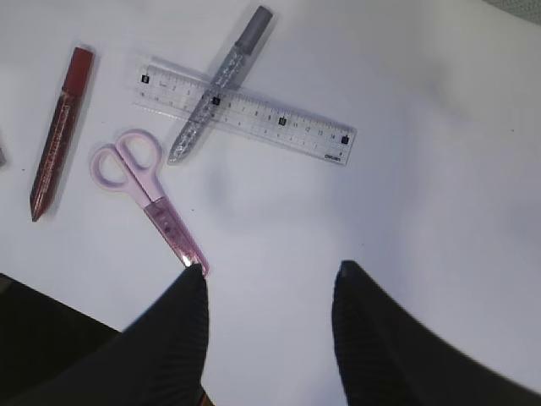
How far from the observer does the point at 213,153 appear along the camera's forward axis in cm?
31.5

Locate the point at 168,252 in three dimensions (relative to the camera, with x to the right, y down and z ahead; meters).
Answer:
(-0.081, 0.051, 0.324)

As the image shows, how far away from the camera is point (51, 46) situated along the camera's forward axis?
12.05 inches

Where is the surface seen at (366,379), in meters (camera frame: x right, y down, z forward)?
(0.020, 0.041, 0.090)

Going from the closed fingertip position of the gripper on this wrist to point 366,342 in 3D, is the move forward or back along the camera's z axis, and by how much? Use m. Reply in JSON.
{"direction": "back", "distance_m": 0.032}

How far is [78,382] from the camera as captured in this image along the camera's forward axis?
0.065 meters

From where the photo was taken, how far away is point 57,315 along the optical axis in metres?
0.333

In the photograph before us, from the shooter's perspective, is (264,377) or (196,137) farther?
(264,377)

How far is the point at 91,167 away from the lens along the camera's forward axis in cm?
31.0

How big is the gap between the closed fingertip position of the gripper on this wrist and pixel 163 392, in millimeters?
52

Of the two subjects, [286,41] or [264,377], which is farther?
[264,377]

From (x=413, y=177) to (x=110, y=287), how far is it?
0.821 feet

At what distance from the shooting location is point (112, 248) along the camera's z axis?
0.323m

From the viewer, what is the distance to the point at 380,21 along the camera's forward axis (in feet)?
1.000

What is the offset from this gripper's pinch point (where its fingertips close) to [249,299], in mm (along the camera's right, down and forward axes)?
(-17, 64, 208)

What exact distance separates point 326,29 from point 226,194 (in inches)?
5.66

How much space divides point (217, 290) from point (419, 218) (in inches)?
6.59

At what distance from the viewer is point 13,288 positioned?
0.330m

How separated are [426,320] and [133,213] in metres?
0.244

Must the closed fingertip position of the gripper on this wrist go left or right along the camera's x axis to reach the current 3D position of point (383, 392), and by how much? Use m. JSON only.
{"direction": "right", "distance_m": 0.022}

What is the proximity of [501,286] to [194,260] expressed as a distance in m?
0.241

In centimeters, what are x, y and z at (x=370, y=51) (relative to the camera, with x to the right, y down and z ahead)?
(7.2, -10.0, 30.7)

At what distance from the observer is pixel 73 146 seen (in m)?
0.315

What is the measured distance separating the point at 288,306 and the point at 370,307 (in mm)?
249
